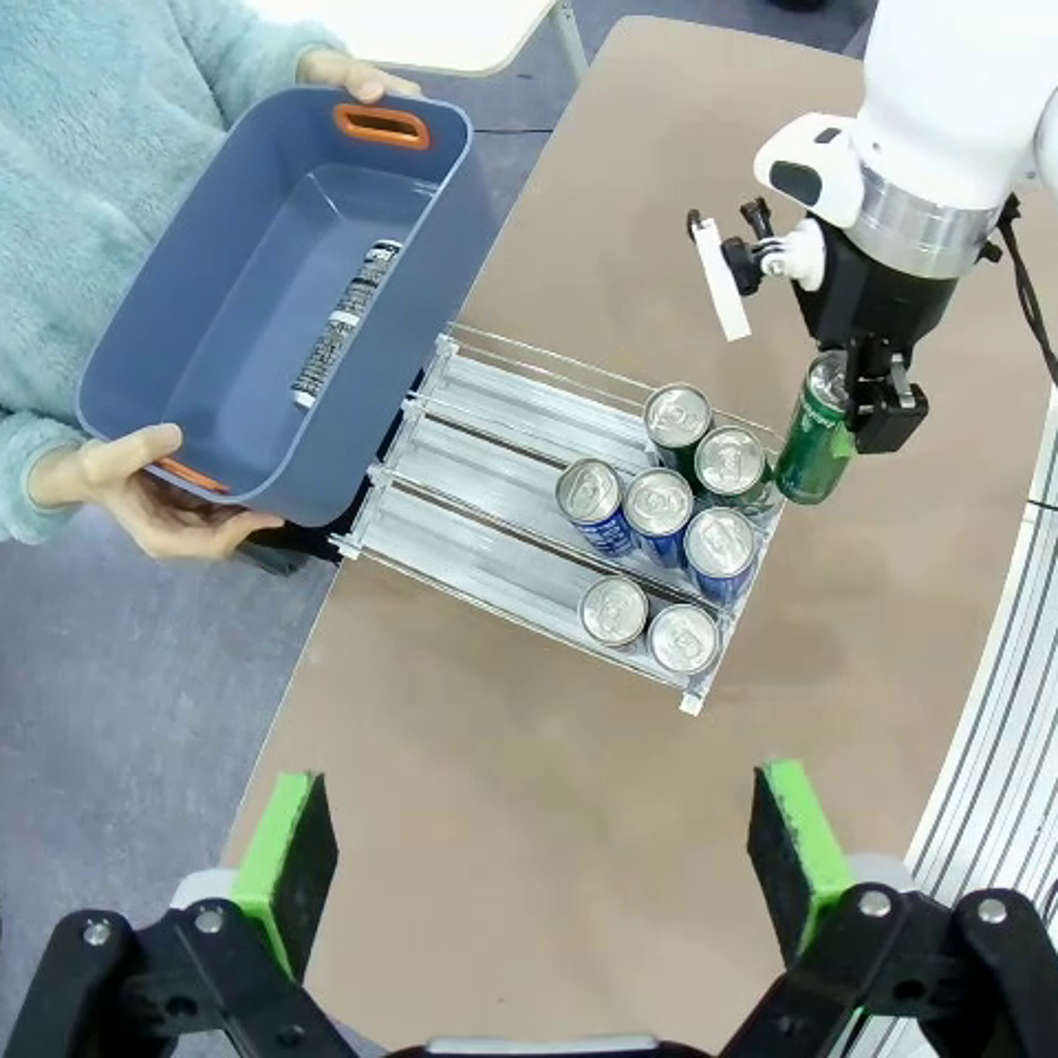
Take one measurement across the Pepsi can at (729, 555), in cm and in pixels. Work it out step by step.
Real size ≈ 4.7 cm
Edges: (688, 555), (754, 555)
Size in pixels = 754 − 688 = 66 px
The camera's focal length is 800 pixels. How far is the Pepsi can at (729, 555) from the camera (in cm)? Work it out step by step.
Depth = focal length × real size ÷ size in pixels = 800 × 4.7 ÷ 66 = 57.0 cm
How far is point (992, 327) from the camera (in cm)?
68.0
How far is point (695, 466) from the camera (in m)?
0.580
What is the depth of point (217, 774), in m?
1.728
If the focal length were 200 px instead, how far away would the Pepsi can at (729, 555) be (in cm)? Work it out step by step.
Depth = focal length × real size ÷ size in pixels = 200 × 4.7 ÷ 66 = 14.2 cm
